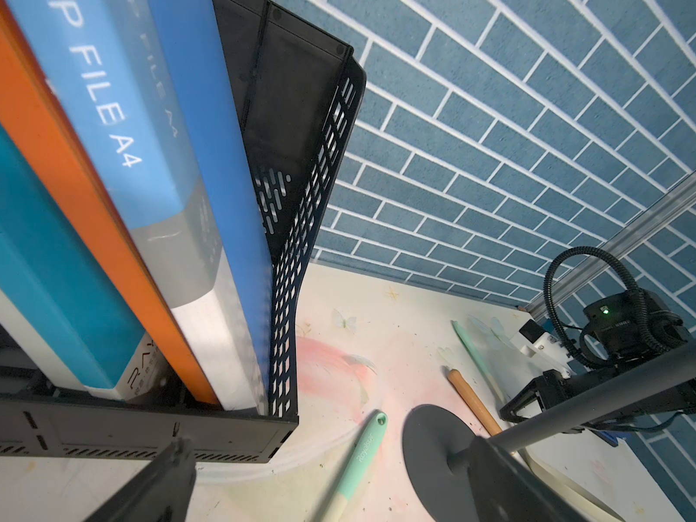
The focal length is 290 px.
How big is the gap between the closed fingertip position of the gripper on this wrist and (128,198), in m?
0.11

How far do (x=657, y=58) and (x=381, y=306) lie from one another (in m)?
0.49

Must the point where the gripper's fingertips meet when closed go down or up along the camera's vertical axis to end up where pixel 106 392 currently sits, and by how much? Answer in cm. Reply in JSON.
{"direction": "down", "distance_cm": 1.9}

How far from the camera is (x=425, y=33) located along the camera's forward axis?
35.6 cm

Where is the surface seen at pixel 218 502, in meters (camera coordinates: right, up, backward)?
(-0.108, -0.188, -0.226)

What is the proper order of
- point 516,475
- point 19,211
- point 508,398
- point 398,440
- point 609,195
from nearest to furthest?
point 516,475, point 19,211, point 398,440, point 508,398, point 609,195

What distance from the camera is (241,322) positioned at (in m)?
0.20

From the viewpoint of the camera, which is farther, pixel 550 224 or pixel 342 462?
pixel 550 224

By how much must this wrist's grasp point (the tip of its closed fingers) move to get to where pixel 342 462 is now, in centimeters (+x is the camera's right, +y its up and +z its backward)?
(0.0, -14.3, -20.6)

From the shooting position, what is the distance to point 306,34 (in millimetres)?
283

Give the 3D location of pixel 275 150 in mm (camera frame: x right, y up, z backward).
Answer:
(-85, 118, -341)

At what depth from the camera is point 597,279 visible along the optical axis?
2.295 feet

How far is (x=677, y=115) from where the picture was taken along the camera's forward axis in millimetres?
498

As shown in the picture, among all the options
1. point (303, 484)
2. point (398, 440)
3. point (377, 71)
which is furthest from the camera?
point (377, 71)

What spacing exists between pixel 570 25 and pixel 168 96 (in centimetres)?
47.6

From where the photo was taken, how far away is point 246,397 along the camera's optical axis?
20.9 centimetres

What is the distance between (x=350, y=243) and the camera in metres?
0.54

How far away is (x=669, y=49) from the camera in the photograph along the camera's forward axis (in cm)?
42.9

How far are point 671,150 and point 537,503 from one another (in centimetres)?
72.6

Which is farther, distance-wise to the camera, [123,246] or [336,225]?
[336,225]

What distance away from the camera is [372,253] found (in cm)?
57.0

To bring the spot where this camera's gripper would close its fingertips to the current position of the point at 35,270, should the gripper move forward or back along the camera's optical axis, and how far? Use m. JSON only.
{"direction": "forward", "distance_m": 0.022}

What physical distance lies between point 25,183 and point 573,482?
2.175 ft

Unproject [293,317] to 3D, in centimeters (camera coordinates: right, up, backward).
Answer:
(-5.5, -5.3, -28.5)

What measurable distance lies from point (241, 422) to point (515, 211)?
22.26 inches

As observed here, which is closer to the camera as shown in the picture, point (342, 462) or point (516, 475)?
point (516, 475)

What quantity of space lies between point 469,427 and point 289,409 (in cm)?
30.2
